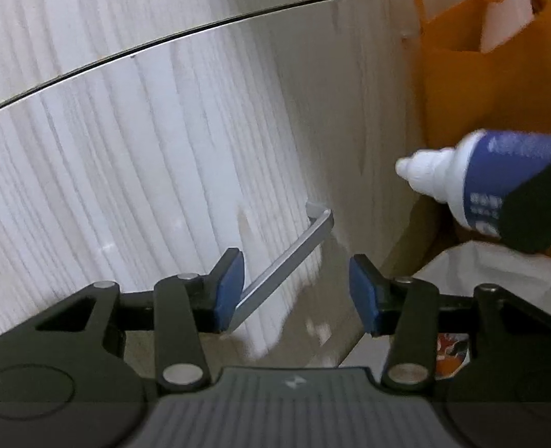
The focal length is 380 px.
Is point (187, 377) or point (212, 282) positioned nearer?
point (187, 377)

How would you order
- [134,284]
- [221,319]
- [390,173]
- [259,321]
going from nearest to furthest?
[221,319] < [134,284] < [259,321] < [390,173]

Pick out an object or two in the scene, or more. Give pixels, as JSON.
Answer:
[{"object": "metal handle", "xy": [290, 259]}]

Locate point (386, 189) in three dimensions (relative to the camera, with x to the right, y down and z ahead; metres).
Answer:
(0.114, -0.034, 0.379)

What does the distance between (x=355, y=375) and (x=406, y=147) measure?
370mm

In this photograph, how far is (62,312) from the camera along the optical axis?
89 millimetres

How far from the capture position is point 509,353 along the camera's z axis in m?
0.064

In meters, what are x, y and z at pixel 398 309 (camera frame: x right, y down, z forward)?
(0.035, 0.025, 0.104)

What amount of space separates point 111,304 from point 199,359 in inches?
1.36

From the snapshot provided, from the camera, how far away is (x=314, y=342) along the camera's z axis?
326 millimetres

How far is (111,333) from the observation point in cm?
8.5

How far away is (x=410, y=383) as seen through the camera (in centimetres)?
6.2

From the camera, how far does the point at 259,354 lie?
0.268m

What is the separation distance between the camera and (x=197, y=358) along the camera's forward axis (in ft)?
0.239

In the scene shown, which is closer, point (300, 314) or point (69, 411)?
point (69, 411)

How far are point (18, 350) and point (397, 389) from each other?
3.01 inches

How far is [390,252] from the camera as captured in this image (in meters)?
0.414
